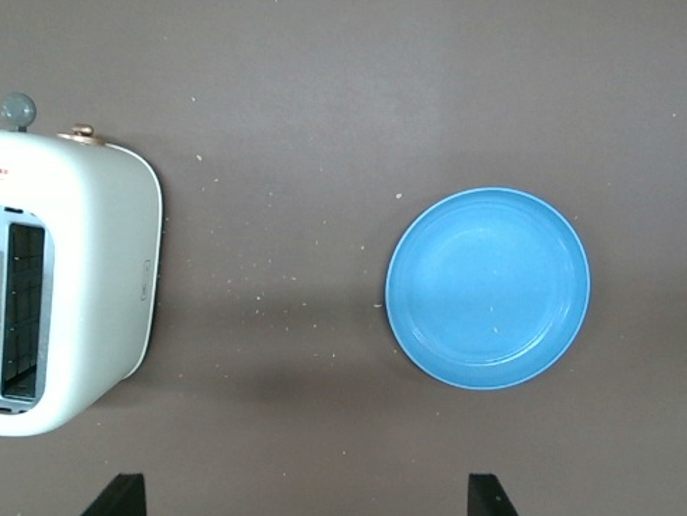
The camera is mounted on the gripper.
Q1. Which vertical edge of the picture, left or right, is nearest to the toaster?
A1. left

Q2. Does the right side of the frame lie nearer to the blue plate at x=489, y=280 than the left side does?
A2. yes

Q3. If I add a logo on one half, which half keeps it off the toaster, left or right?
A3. right

